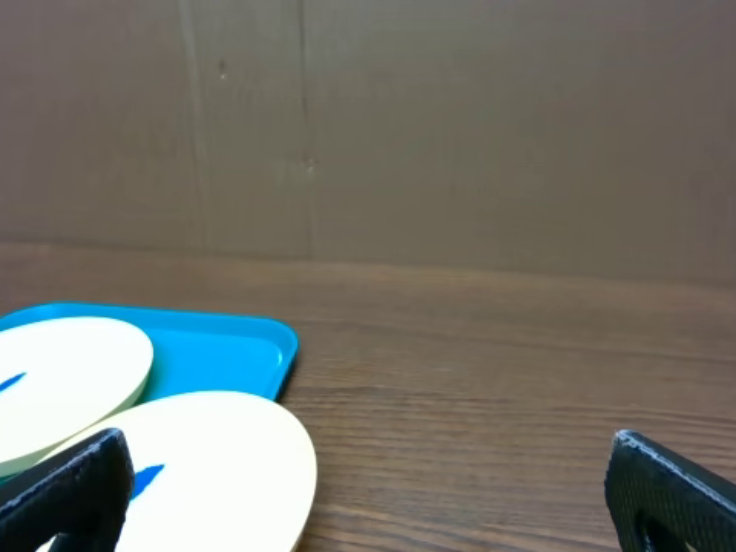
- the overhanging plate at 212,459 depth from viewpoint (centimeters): 31.9
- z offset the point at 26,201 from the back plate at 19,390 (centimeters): 29.8
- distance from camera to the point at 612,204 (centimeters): 55.8
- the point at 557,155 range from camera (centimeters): 54.9
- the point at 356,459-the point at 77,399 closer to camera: point at 356,459
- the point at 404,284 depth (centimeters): 58.8
